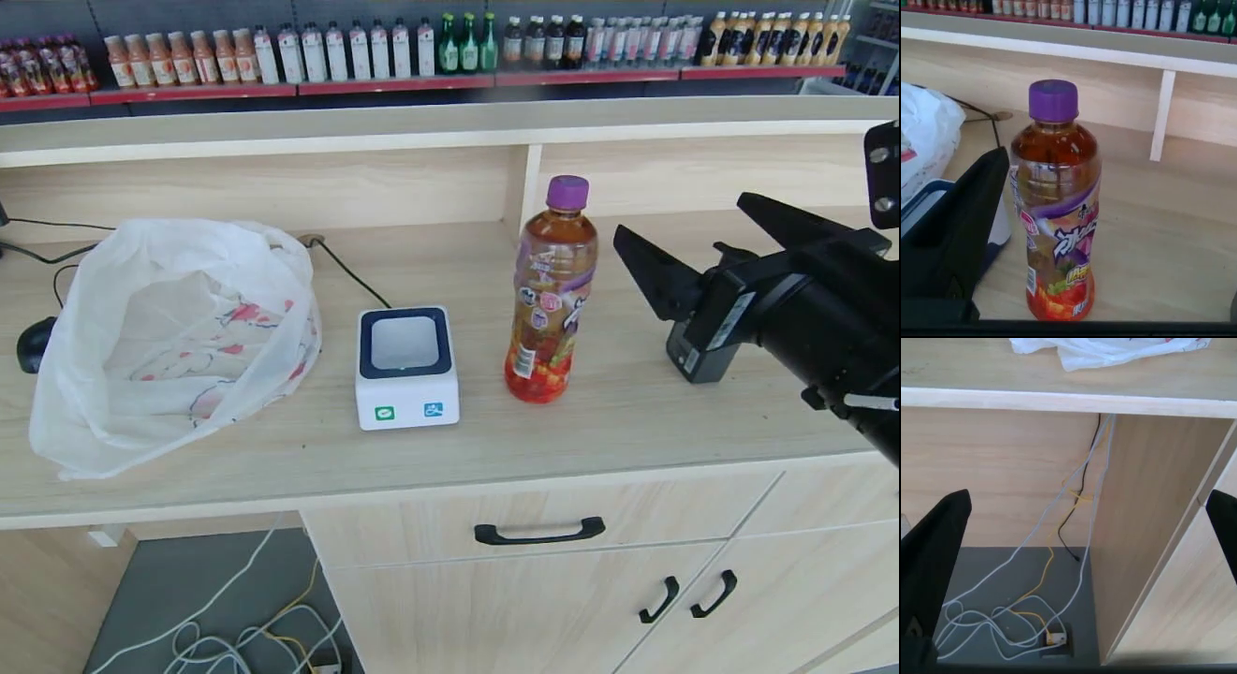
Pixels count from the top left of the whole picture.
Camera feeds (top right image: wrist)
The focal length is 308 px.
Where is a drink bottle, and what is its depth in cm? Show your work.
Location: (1055, 206)
Endpoints: (1014, 200), (1098, 200)
Span in the image = 1098 − 1014 = 84 px
Real span ≈ 5.6 cm
Distance = focal length × real span ÷ span in the image = 308 × 5.6 ÷ 84 = 20.5 cm
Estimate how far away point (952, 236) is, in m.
0.080
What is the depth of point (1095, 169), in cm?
19.8
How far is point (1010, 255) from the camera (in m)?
0.356
